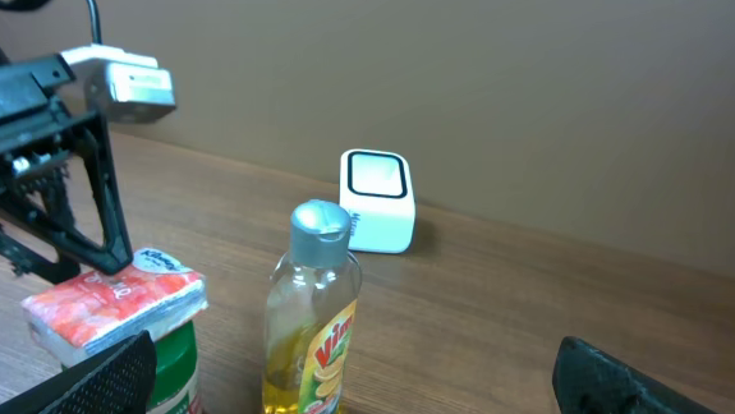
> From the camera's point of view, is the spot at 528,230 more than 0.4 m away? Return a boolean.
true
> What's the camera's distance to the spot at 502,267, in m? A rough figure will do.
0.51
> depth of the spot at 435,95
Answer in m. A rough figure will do.
0.57
> How much extra distance from the camera does the spot at 574,171 have compared with the spot at 559,336, in m? A rough figure will do.
0.16
> I want to know how far the spot at 462,165 is from the camera. Answer in m. A rough figure will do.
0.60
> Camera-to-spot at 666,281 range, in m? A rough figure will do.
0.53
